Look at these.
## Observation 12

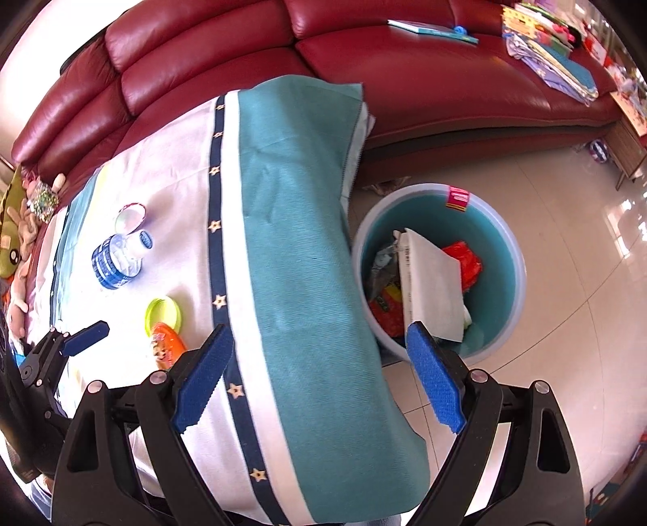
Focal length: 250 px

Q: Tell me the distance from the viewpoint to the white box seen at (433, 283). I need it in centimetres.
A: 30.7 cm
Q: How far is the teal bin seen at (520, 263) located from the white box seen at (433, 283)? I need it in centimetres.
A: 12.8 cm
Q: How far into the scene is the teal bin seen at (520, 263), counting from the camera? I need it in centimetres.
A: 24.5 cm
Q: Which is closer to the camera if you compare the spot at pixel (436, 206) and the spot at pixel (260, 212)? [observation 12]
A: the spot at pixel (260, 212)
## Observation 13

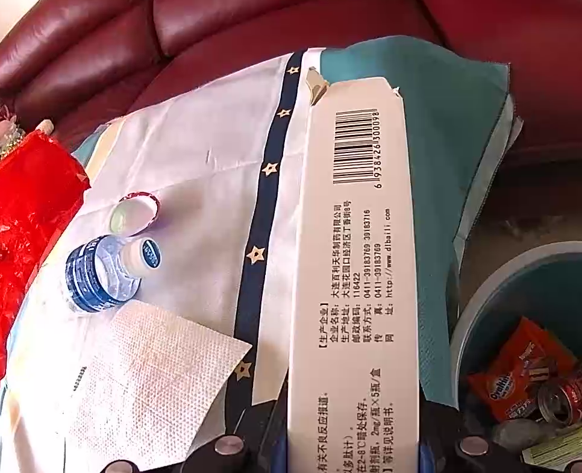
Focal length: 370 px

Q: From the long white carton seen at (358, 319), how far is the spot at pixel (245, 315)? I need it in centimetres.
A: 18.3 cm
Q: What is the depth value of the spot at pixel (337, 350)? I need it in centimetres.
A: 8.7 cm
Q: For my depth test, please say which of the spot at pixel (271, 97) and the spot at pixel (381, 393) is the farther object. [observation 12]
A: the spot at pixel (271, 97)
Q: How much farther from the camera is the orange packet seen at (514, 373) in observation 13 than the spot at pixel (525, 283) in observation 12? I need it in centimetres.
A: 7.4 cm
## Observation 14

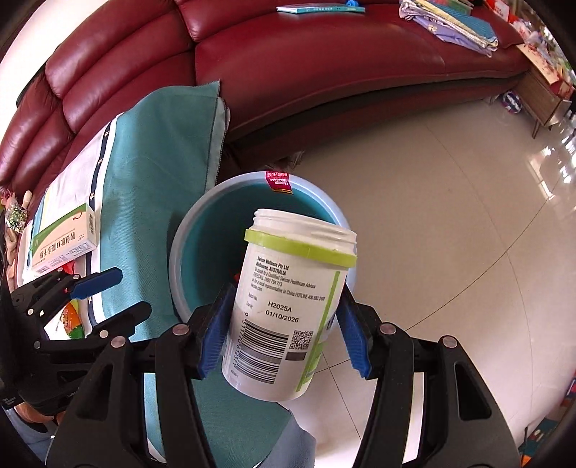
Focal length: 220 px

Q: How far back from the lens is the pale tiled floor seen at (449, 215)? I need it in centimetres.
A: 62.1 cm
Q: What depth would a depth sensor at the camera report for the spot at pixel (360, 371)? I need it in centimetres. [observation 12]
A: 19.0 cm
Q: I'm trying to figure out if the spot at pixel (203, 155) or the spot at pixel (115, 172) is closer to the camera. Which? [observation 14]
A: the spot at pixel (115, 172)
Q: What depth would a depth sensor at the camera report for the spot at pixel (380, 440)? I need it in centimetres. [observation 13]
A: 7.6 cm
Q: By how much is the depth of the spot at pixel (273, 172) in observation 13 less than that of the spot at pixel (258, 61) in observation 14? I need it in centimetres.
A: 7.0 cm
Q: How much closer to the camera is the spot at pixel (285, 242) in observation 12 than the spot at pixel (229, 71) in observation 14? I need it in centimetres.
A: 16.6 cm
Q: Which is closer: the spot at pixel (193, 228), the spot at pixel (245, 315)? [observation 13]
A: the spot at pixel (245, 315)
